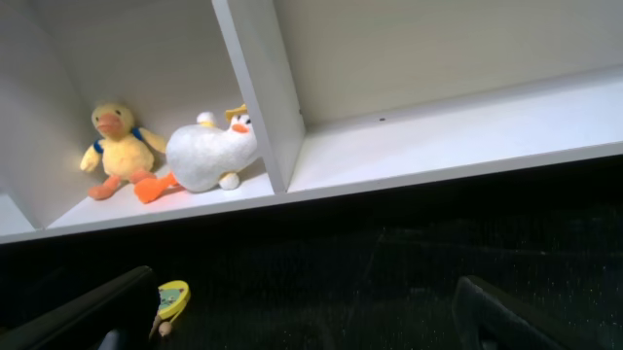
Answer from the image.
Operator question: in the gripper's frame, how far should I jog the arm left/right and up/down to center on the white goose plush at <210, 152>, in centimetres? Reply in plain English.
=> To center the white goose plush at <210, 152> on the tool axis, the gripper moves 11.1 cm to the left and 6.3 cm down.
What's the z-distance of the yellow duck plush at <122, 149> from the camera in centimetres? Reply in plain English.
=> The yellow duck plush at <122, 149> sits 43.8 cm from the camera.
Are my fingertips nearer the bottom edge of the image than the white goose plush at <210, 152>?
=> Yes.
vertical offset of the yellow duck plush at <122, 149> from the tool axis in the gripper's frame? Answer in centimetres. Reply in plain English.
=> The up/down offset of the yellow duck plush at <122, 149> from the tool axis, in the gripper's frame, is 9.9 cm down.
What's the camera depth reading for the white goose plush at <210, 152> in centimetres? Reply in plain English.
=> The camera depth at the white goose plush at <210, 152> is 34.0 cm.
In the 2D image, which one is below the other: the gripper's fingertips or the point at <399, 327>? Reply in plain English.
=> The point at <399, 327> appears below the gripper's fingertips in the 2D image.
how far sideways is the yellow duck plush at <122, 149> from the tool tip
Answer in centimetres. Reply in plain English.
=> To be in line with the yellow duck plush at <122, 149>, the fingertips should slide 26.6 cm to the left.
